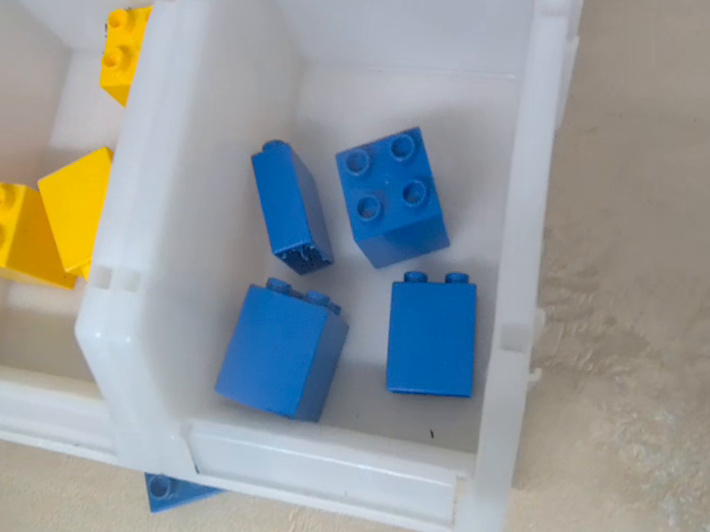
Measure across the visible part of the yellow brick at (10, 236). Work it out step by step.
Physical size: about 3.4 cm
Edges: (4, 276), (19, 185)
Apparent size = sqrt((19 - 4)^2 + (276 - 185)^2) = 92 px
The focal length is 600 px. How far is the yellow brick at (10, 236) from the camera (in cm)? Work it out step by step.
Depth = focal length * physical size / apparent size = 600 * 3.4 / 92 = 22.2 cm
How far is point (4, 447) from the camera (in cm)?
26.6
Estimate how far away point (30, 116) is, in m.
0.275
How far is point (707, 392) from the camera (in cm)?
21.6
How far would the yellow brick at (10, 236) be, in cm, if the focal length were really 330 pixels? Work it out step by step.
Depth = focal length * physical size / apparent size = 330 * 3.4 / 92 = 12.2 cm
